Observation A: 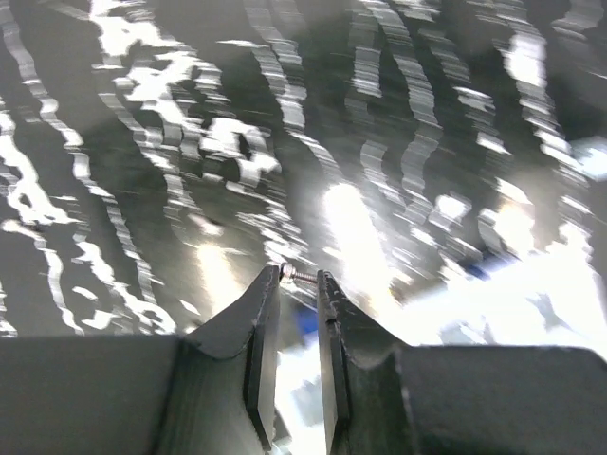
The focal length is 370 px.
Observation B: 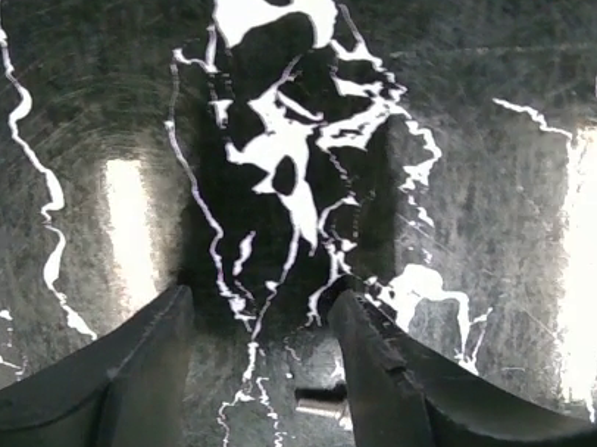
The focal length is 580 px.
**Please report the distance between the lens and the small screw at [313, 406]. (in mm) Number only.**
161

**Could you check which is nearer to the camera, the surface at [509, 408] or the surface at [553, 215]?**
surface at [509, 408]

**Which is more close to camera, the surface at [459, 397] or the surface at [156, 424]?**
surface at [459, 397]

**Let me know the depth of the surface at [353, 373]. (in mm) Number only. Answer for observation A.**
54

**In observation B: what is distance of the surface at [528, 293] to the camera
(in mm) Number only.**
154

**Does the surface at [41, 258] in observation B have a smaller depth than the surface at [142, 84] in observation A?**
Yes

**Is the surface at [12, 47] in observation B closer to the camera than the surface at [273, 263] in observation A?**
Yes

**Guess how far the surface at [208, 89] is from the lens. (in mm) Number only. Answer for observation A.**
227

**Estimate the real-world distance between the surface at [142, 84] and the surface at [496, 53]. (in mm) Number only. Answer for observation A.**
221

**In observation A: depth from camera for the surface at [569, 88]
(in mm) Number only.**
234

